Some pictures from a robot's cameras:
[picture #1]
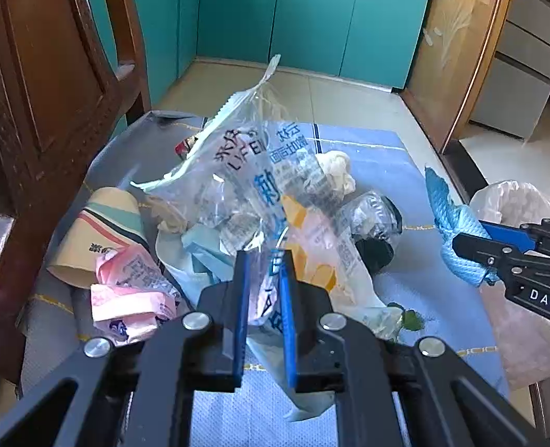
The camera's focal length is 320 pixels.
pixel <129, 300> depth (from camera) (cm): 18.2
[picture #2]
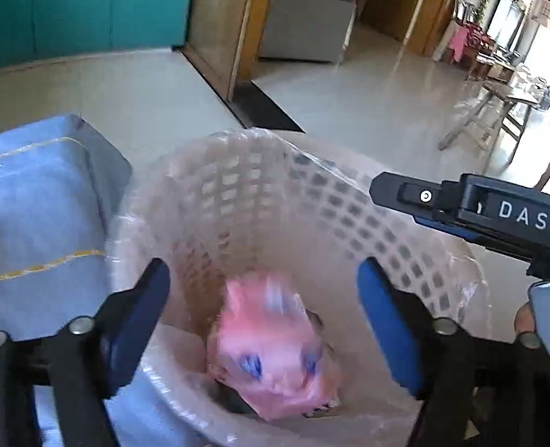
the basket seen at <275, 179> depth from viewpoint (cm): 30.3
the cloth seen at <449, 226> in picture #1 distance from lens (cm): 22.4
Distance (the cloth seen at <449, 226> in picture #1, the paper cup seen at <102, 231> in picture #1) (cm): 28.1
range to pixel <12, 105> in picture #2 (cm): 94.1
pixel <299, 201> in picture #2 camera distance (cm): 31.4
